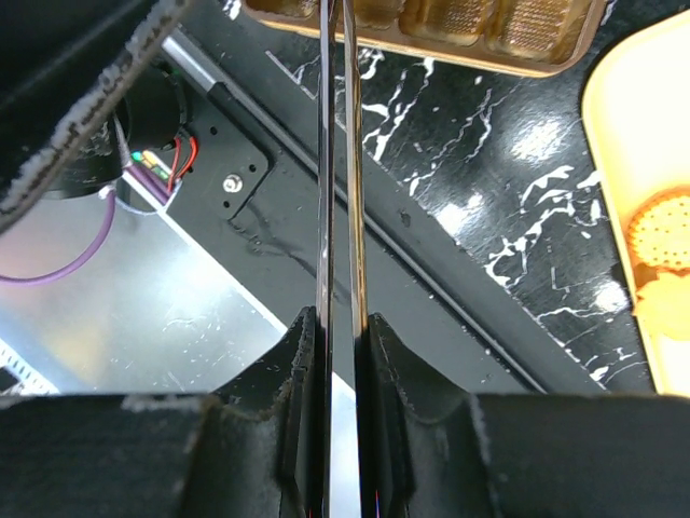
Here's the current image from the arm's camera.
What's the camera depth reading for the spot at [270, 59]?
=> 0.302 m.
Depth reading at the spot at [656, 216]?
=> 0.244 m.
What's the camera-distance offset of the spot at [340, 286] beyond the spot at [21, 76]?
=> 0.290 m.
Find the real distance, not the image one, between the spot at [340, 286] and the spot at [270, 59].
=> 0.176 m.
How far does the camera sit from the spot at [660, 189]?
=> 0.247 m.
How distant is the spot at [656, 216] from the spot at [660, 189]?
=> 0.017 m.
